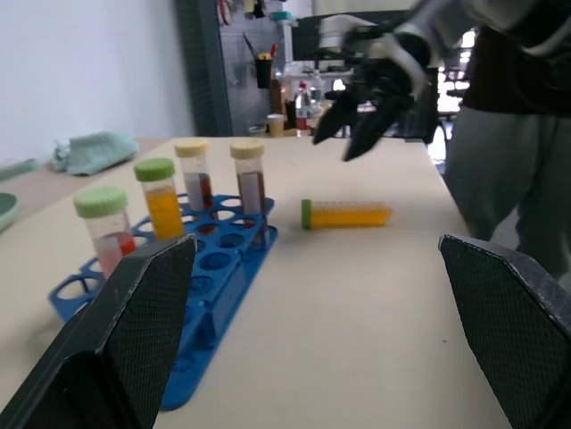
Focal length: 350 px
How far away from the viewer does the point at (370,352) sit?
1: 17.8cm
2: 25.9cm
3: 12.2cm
2: 25.9cm

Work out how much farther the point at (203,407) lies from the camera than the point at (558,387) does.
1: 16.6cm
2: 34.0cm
1: 16.6cm

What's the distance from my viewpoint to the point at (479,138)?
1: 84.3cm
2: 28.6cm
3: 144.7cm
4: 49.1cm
1: 84.3cm

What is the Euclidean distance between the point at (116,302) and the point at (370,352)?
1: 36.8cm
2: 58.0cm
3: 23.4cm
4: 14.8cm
3: 23.4cm

